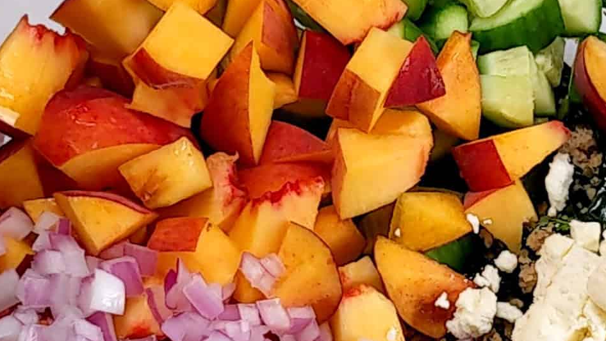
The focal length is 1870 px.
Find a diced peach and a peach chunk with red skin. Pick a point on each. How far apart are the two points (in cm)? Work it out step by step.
Diced peach: at (97, 136), depth: about 37.2 cm
Peach chunk with red skin: at (24, 76), depth: about 38.0 cm
Difference across the image: about 2.1 cm
Depth difference = 38.0 - 37.2 = 0.8 cm
Total distance = sqrt(difference across the image^2 + depth difference^2) = sqrt(2.1^2 + 0.8^2) = 2.2 cm
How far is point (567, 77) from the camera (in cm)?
41.2
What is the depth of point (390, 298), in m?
0.388
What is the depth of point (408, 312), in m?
0.388
